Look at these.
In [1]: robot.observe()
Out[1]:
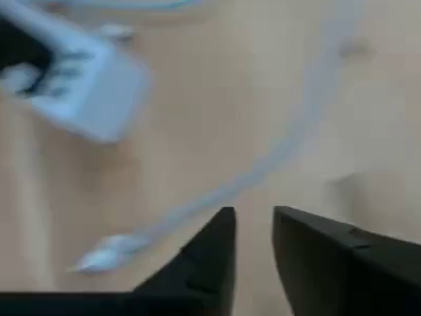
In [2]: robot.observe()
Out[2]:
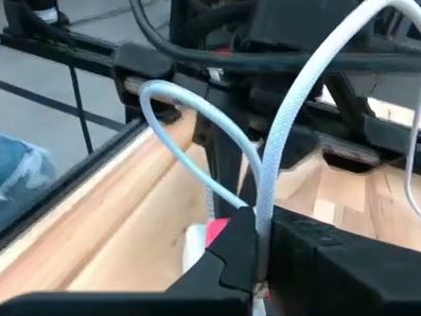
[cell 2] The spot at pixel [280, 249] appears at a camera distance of 79 millimeters.
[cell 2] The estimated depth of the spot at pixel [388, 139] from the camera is 204 millimeters.
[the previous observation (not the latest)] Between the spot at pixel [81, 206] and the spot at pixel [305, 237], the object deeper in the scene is the spot at pixel [81, 206].
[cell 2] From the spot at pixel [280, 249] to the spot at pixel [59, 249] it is 194 millimeters.
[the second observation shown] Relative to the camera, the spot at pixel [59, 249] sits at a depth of 230 millimeters.
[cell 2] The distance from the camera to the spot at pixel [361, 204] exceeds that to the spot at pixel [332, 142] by 87 millimeters.
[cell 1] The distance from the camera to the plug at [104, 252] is 193 millimeters.
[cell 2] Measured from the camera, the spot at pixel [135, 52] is 195 millimeters away.
